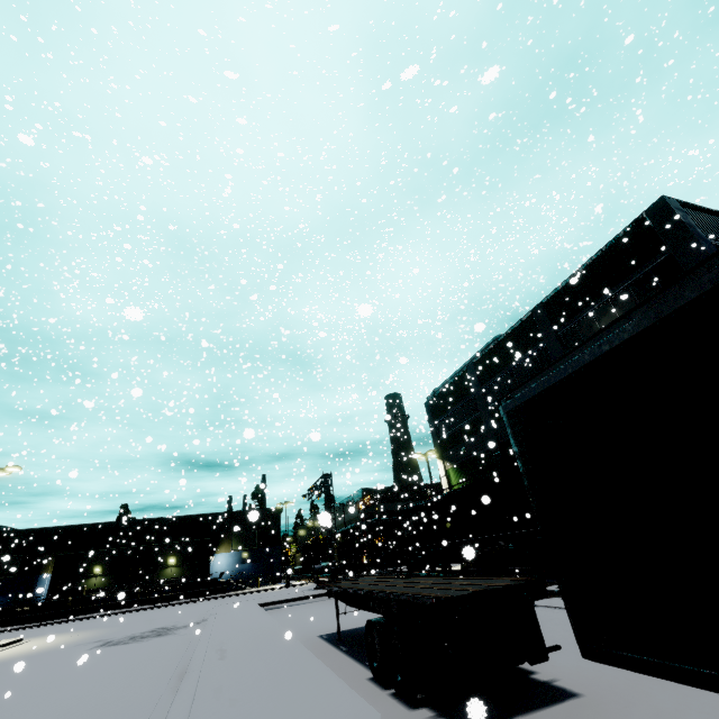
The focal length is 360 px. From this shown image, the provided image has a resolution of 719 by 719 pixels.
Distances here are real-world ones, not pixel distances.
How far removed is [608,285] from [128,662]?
87.3ft

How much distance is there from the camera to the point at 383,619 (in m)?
7.95

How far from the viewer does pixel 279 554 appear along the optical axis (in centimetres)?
5619

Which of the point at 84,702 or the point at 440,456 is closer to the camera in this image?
the point at 84,702

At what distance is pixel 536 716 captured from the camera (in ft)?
17.4

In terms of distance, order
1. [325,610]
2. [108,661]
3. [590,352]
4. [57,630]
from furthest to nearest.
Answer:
[57,630], [325,610], [108,661], [590,352]

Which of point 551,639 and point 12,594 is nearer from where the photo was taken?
point 551,639

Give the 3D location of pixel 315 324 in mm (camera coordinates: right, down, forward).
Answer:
(-1474, -1175, 11938)

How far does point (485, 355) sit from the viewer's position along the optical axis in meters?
28.7

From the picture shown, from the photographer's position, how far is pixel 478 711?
8.43 feet

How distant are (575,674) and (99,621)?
40058 millimetres

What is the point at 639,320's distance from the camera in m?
3.22

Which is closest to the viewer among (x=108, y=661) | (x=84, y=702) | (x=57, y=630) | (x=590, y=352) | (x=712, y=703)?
(x=590, y=352)

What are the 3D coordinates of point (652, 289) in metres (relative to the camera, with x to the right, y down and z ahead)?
(14.22, -3.41, 17.47)

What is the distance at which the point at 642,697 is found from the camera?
5410 millimetres

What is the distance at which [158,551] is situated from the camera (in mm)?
45594

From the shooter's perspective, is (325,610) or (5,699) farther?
(325,610)

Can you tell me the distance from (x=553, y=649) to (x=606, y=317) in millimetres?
18458

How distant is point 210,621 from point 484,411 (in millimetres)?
21941

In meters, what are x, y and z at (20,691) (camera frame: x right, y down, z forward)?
(-9.61, 9.42, 10.20)

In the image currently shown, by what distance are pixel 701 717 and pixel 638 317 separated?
557 cm

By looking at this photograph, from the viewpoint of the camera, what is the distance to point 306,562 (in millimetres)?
66500

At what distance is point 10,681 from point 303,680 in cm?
1242
